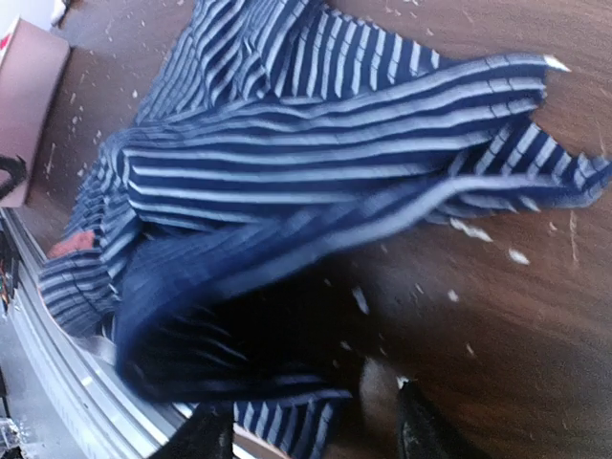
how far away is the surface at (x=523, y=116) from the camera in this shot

7.8 cm

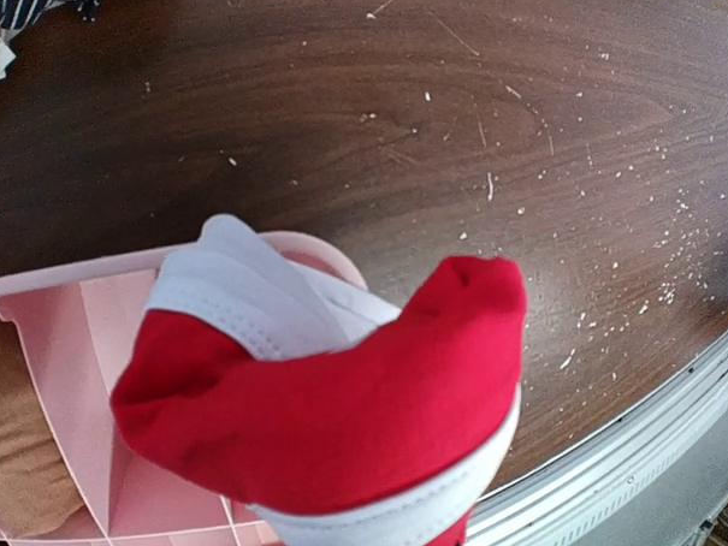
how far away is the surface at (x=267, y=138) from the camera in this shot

18.5 cm

